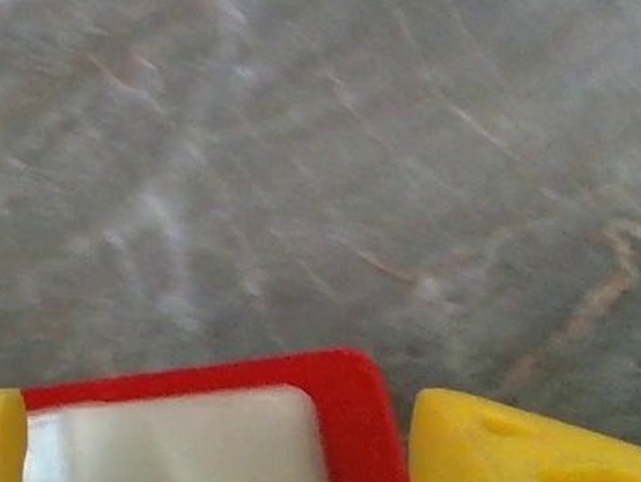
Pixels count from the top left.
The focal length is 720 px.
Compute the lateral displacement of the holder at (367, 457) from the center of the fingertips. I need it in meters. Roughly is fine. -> right by 0.03 m
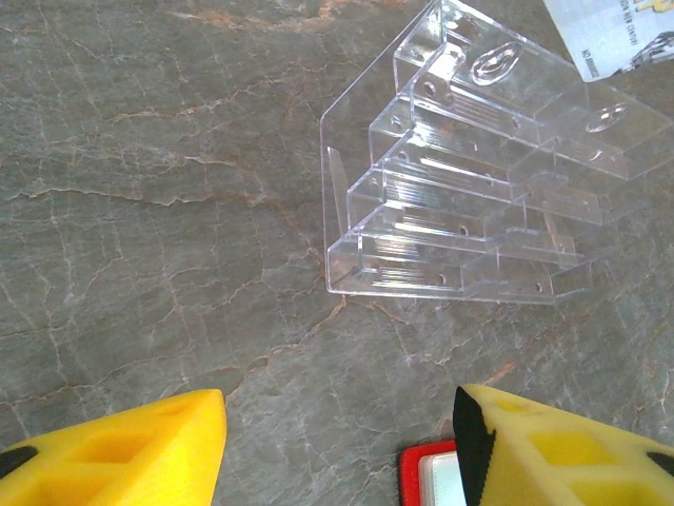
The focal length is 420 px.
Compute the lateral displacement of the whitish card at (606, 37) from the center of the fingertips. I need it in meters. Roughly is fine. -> right by 0.11 m
